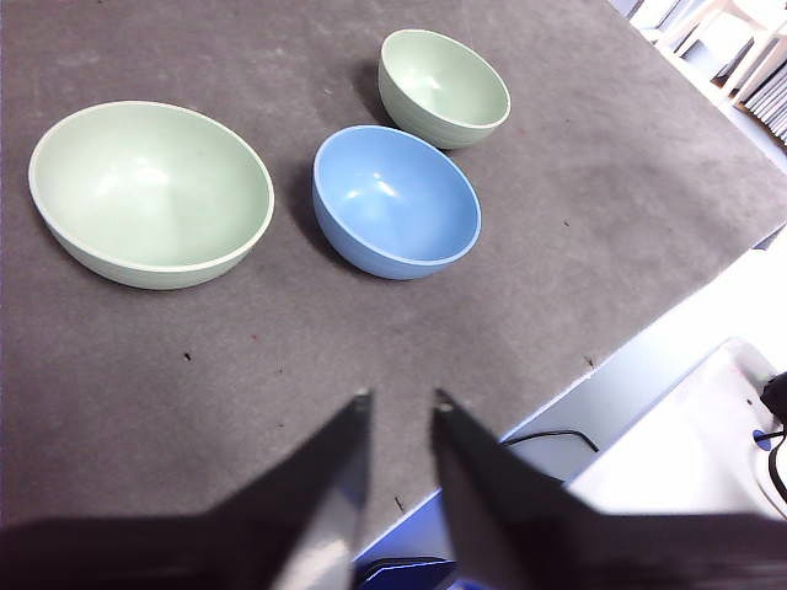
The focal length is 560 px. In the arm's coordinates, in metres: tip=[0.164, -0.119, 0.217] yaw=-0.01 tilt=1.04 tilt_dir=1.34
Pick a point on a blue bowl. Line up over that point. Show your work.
Blue bowl: pixel (397, 209)
Spot straight below the gripper: (258, 578)
Offset right in the image: about 0.074 m
Offset up in the image: about 0.296 m
Image right, in the arm's axes = (cos(yaw), sin(yaw)) = (cos(-0.01), sin(-0.01)) = (1.000, -0.010)
Image up, in the arm's axes = (-sin(yaw), cos(yaw)) = (0.010, 1.000)
Move = offset right * image right + offset up * image up = 0.074 * (1.000, -0.010) + 0.296 * (0.010, 1.000) = (0.077, 0.295) m
Goal = tip + move = (0.164, -0.119) + (0.077, 0.295) = (0.241, 0.176) m
Length of the move = sqrt(0.077^2 + 0.295^2) = 0.305 m
Lined up to begin with (within 0.02 m)? 0.305 >= 0.02, so no
